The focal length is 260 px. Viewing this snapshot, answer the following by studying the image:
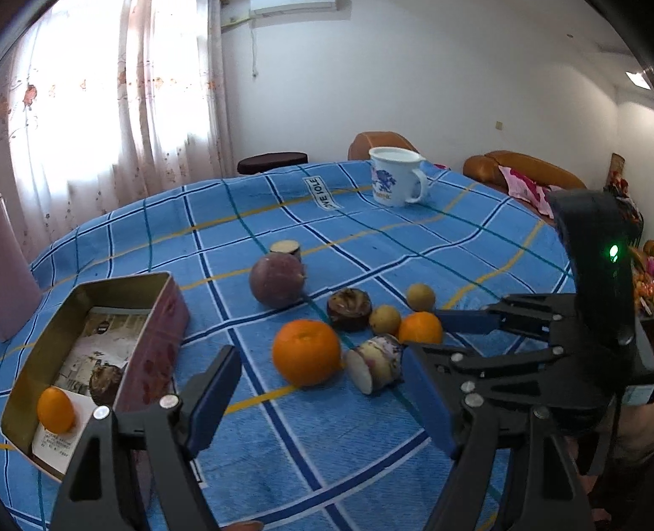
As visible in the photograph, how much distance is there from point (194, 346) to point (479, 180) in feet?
8.64

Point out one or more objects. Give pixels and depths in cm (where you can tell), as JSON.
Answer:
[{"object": "bigger orange", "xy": [306, 352], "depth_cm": 15.0}, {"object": "pink tin", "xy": [118, 343], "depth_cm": 17.9}, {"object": "blue checked tablecloth", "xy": [412, 255], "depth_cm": 30.0}, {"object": "dark mangosteen", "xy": [349, 308], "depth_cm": 20.2}, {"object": "purple round fruit", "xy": [278, 280], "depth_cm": 20.8}, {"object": "dark fruit", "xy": [105, 383]}]

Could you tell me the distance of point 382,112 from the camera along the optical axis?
2137 mm

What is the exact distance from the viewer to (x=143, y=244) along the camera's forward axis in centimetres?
33.6

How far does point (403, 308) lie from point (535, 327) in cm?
12.1

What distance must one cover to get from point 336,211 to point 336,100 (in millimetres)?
2234

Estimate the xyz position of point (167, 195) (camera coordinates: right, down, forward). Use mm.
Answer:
(-281, -128, 382)

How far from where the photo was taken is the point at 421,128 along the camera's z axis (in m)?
2.19

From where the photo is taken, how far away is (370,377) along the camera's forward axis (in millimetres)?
140

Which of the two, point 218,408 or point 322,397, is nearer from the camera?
point 218,408

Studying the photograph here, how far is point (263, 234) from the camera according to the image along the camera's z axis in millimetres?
356

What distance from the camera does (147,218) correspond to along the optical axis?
0.35 m

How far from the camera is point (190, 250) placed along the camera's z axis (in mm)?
325

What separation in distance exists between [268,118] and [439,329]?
2.58 metres

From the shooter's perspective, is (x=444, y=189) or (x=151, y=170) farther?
(x=151, y=170)

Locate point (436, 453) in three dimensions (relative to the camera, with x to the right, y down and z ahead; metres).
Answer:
(0.067, 0.110, 0.112)

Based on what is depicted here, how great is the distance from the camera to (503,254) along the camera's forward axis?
30.5cm
